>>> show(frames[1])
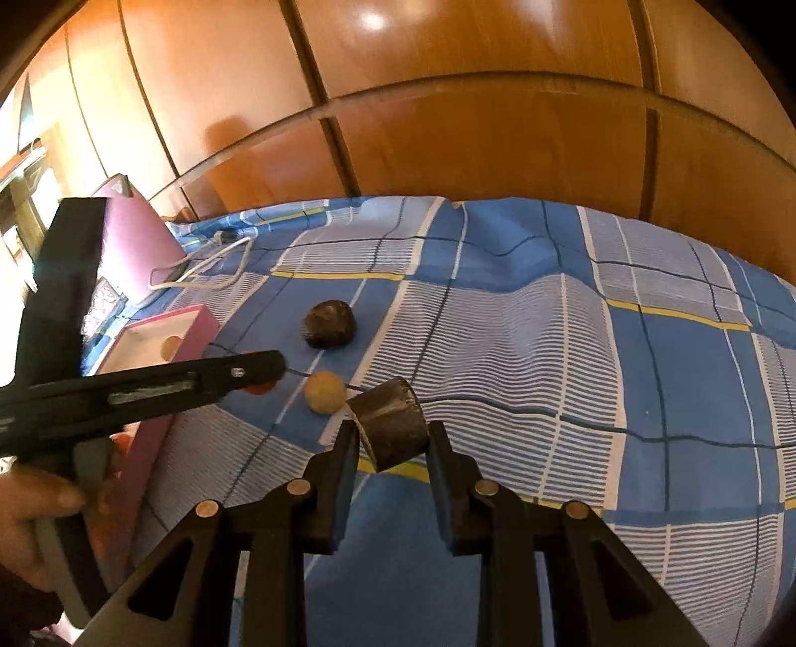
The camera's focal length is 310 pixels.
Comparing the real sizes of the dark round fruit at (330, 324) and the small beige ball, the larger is the dark round fruit.
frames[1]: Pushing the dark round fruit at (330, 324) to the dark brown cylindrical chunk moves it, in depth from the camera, closer
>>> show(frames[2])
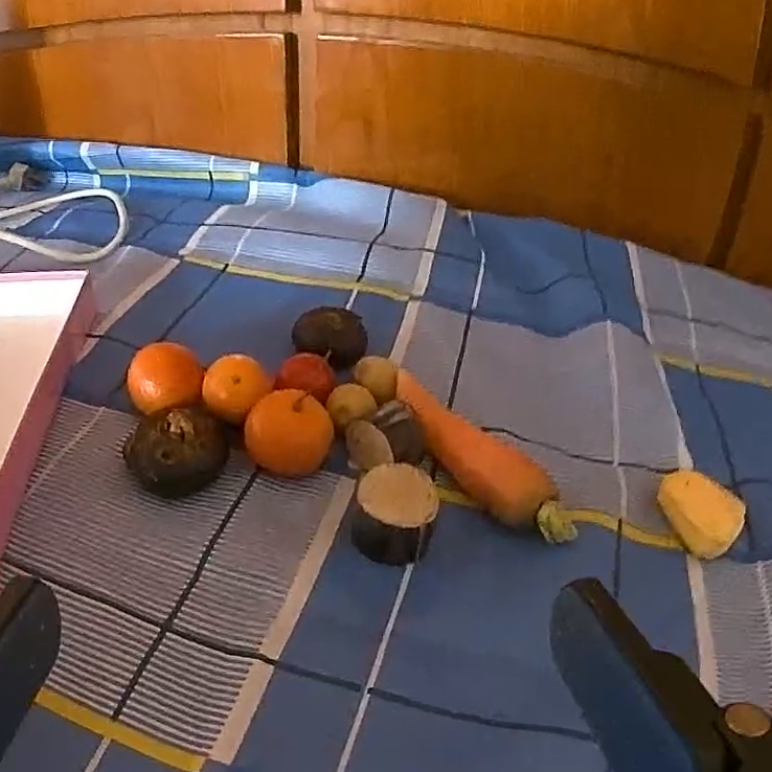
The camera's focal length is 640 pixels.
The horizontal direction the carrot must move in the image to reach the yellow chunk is right.
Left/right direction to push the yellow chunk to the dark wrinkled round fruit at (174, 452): left.
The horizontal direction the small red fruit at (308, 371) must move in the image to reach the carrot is right.
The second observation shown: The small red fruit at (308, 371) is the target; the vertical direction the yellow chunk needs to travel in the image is up.
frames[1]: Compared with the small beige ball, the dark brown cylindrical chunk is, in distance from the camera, closer.
